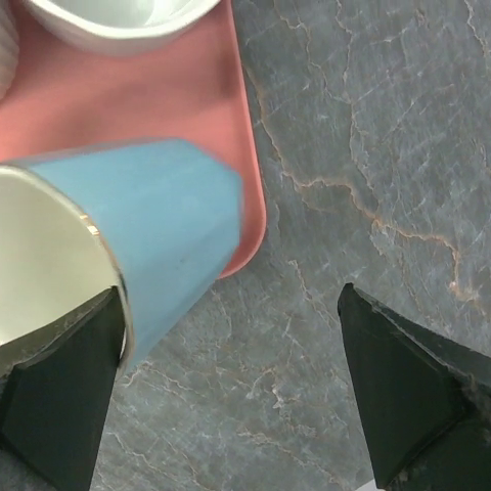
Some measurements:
<question>Whether the pink tray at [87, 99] is to the gripper's right.
Options: No | Yes</question>
<answer>No</answer>
<question>What distance along the pointing axis separates the jaws from the pink tray?
Options: 2 inches | 5 inches</question>
<answer>5 inches</answer>
